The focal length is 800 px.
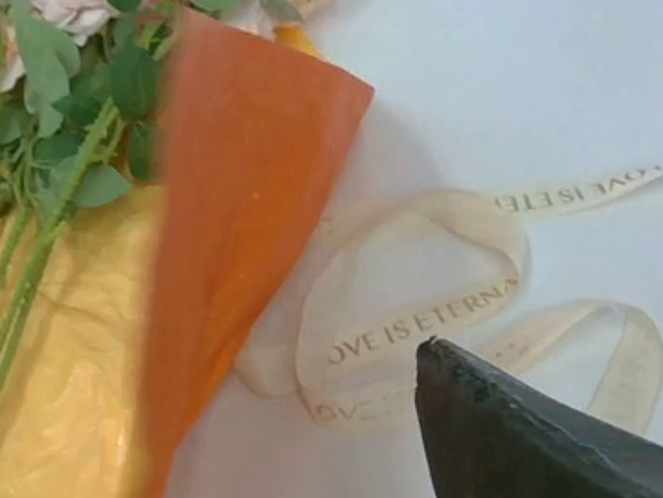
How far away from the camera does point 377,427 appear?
1.193 ft

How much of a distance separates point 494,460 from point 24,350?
1.063ft

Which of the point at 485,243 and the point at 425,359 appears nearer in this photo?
the point at 425,359

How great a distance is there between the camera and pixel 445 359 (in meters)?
0.136

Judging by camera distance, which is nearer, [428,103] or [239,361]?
[239,361]

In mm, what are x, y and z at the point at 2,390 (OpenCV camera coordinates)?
(-162, 70, 371)

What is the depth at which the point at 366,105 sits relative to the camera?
463 mm

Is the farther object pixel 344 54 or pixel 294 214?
pixel 344 54

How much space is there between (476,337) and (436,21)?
0.737ft

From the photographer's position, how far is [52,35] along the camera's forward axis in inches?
16.88

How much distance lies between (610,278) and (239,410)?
19.0 cm

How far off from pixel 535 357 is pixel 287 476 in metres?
0.127

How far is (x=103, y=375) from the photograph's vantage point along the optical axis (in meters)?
0.374

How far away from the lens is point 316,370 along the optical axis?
379 mm

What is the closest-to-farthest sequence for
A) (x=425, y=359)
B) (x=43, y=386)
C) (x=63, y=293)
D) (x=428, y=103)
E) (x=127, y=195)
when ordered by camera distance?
(x=425, y=359) < (x=43, y=386) < (x=63, y=293) < (x=127, y=195) < (x=428, y=103)

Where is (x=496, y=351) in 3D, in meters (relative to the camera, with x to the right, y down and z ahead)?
(0.074, 0.048, 0.385)

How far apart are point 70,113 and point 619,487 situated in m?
0.377

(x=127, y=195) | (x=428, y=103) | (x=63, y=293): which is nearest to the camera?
(x=63, y=293)

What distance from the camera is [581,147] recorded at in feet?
1.496

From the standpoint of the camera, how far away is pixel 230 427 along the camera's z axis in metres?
0.363

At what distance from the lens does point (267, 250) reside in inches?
15.09

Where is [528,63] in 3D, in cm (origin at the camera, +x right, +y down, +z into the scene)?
(11.2, -10.9, 49.4)

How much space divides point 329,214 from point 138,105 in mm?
118
